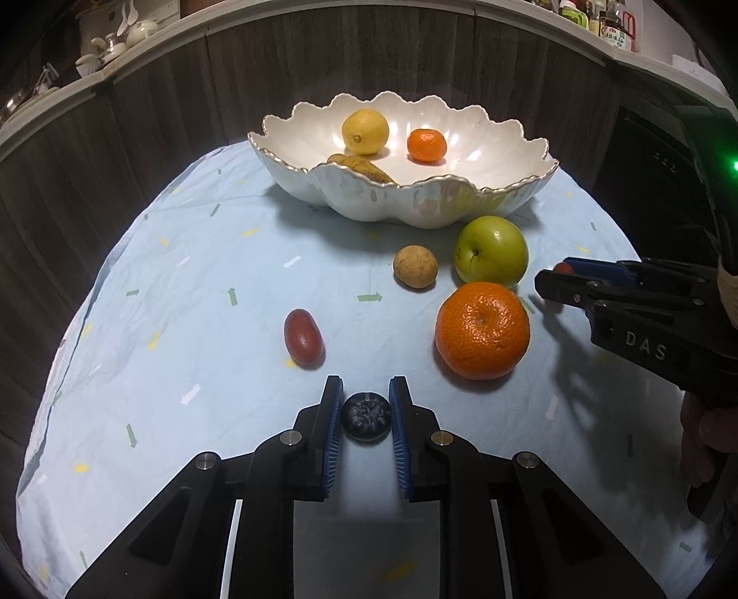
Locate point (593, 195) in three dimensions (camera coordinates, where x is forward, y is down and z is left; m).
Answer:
(0.534, -0.322, -0.620)

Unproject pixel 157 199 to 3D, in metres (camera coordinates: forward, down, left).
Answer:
(0.255, -0.138, 0.251)

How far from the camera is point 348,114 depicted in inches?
11.58

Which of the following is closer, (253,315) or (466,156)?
(253,315)

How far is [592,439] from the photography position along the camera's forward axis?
4.13 inches

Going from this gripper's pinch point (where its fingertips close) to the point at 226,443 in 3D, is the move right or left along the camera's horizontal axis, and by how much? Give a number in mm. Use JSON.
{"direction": "left", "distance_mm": 65}

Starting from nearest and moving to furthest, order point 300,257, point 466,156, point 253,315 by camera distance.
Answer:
point 253,315 → point 300,257 → point 466,156

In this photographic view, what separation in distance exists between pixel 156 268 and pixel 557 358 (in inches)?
11.68

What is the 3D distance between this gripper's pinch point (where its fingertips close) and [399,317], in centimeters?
4.7

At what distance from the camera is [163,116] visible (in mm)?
465

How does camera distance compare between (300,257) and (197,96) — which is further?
(197,96)

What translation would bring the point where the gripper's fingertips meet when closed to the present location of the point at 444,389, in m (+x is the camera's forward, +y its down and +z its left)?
(0.001, 0.002, -0.039)

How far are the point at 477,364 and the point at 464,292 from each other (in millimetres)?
34

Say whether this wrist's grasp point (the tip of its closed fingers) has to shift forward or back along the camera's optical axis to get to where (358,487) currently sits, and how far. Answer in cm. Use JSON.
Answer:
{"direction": "back", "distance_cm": 2.8}

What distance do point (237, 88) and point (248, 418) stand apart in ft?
2.299

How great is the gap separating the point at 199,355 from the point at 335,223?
0.139 metres

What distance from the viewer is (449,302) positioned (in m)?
0.129

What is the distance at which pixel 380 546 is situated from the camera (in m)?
0.086

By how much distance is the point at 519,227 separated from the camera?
213 millimetres

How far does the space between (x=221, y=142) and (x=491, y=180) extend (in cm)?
66.5

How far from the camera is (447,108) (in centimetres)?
28.8

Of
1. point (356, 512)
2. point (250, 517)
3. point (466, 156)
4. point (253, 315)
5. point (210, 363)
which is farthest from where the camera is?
point (466, 156)

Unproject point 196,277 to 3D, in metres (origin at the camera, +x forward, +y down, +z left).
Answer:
(0.180, -0.027, 0.124)

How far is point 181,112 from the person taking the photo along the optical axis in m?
0.471

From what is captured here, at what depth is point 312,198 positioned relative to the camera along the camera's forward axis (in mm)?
192

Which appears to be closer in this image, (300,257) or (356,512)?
(356,512)

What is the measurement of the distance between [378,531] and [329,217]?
0.213 metres
